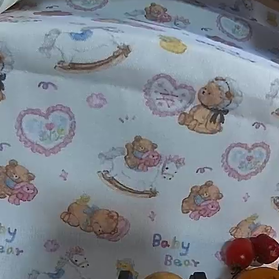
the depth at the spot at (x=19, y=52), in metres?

Roughly 0.141 m from the viewpoint.

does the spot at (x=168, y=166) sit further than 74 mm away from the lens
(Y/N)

Y

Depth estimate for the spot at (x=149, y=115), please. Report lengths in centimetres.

Its depth is about 16.5 cm.

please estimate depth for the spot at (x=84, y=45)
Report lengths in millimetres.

Looks like 143 mm.

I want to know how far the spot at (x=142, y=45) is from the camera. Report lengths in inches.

5.8 in, roughly.

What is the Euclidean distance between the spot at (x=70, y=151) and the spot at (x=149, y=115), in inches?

About 2.1 in.

